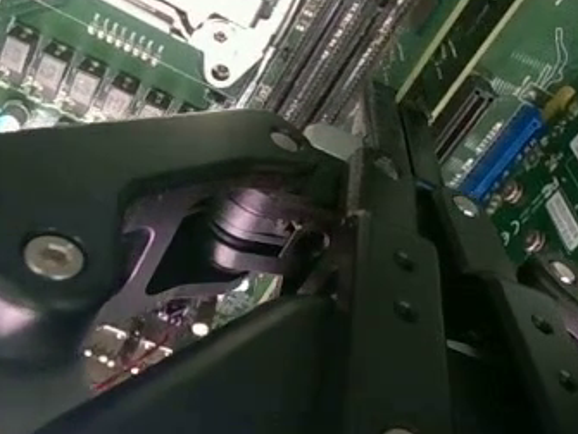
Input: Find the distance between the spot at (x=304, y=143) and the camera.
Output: about 12.3 cm
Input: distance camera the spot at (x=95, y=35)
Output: about 19.5 cm
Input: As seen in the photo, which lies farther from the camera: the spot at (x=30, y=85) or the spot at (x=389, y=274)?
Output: the spot at (x=30, y=85)
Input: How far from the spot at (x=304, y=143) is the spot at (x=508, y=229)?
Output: about 8.8 cm
